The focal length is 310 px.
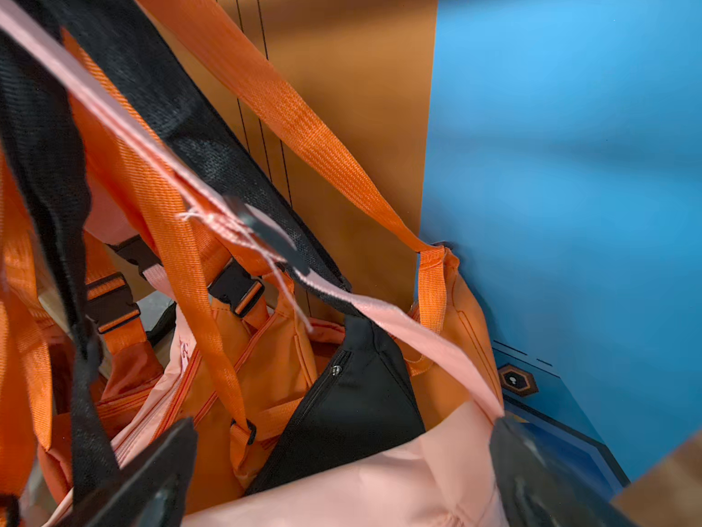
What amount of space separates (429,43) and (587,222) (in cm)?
18.7

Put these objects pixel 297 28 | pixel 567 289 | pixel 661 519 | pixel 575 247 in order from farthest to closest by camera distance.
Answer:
pixel 297 28, pixel 567 289, pixel 575 247, pixel 661 519

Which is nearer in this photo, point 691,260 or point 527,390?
point 691,260

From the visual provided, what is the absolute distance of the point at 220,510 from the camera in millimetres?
184

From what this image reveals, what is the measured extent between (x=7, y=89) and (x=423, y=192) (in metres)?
0.294

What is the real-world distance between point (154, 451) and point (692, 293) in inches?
13.57

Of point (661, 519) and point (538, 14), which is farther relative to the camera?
point (538, 14)

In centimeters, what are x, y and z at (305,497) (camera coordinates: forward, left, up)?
(19.1, 2.9, -13.5)

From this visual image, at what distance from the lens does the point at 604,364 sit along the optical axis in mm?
299

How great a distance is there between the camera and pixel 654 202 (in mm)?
222

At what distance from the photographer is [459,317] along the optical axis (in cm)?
30.9

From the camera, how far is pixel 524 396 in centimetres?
37.4

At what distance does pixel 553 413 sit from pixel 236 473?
351 mm

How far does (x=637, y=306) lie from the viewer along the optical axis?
0.852 ft

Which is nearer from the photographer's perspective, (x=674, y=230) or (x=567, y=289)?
(x=674, y=230)

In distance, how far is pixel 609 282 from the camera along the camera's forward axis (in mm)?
263

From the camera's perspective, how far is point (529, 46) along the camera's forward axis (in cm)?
21.9

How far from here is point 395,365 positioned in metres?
0.295

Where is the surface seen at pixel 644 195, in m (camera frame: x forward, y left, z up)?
(0.223, -0.210, 0.045)

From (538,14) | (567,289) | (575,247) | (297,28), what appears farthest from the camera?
(297,28)

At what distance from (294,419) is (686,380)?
0.345m

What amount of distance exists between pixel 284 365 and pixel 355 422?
0.100 metres

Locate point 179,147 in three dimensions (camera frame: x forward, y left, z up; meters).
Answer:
(0.134, 0.077, 0.048)
